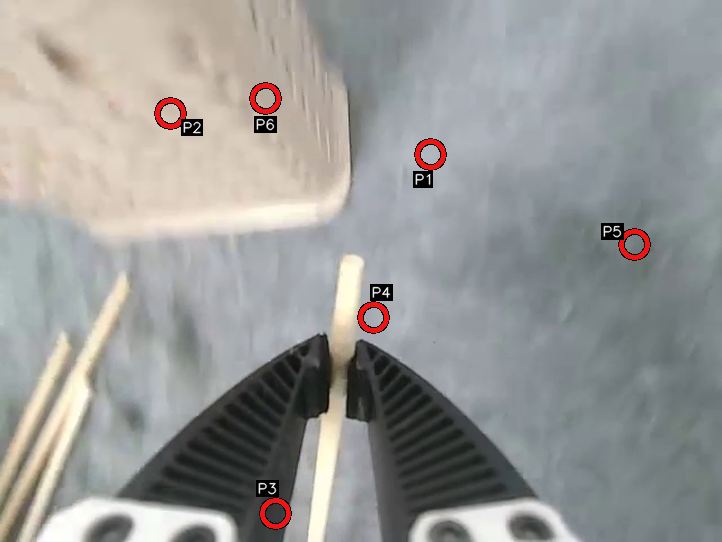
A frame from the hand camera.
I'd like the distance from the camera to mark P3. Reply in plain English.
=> From where the picture was taken, mark P3 is about 9.0 cm away.
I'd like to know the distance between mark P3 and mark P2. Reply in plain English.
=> The direct distance between mark P3 and mark P2 works out to 12.6 cm.
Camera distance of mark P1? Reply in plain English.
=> In this image, the depth of mark P1 is roughly 24.8 cm.
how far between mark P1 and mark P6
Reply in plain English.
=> Mark P1 and mark P6 are 10.1 cm apart.
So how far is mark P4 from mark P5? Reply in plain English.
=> A string stretched from mark P4 to mark P5 would measure 12.1 cm.
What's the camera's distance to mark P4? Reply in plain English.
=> From the lens, mark P4 is about 24.2 cm away.
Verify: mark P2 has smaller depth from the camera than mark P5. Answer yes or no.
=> Yes
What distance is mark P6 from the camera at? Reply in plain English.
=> From the viewpoint of this photo, mark P6 is 17.0 cm away.
